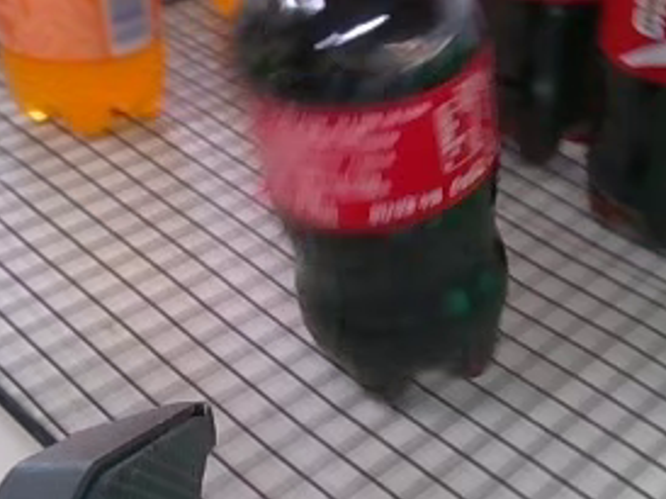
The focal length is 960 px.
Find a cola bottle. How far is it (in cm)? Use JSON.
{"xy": [377, 166], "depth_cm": 22.9}
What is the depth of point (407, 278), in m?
0.254
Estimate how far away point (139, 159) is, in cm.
38.8
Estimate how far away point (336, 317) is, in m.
0.268
